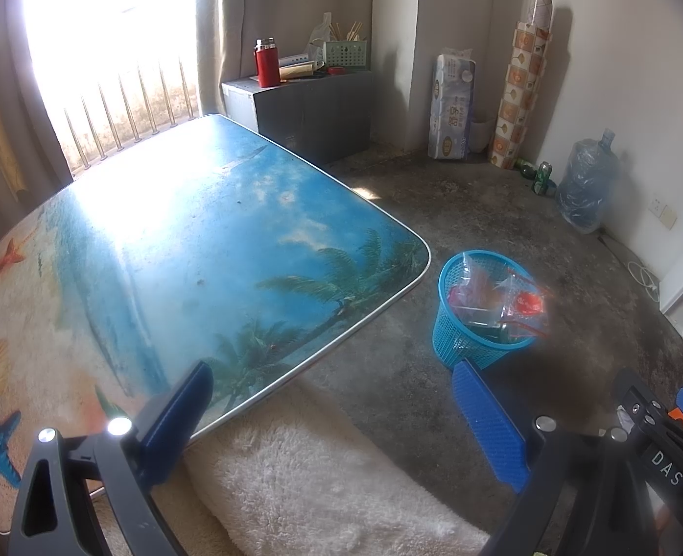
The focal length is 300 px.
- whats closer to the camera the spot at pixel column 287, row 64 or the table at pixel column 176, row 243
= table at pixel column 176, row 243
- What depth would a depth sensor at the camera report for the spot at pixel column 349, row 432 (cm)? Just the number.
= 20.8
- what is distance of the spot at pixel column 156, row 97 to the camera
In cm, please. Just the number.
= 154.6
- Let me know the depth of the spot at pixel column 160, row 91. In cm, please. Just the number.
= 153.3
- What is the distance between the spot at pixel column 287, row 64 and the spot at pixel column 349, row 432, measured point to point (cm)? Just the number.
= 123.5
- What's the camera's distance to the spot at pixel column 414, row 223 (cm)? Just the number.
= 102.6
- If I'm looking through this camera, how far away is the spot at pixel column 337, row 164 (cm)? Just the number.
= 127.1
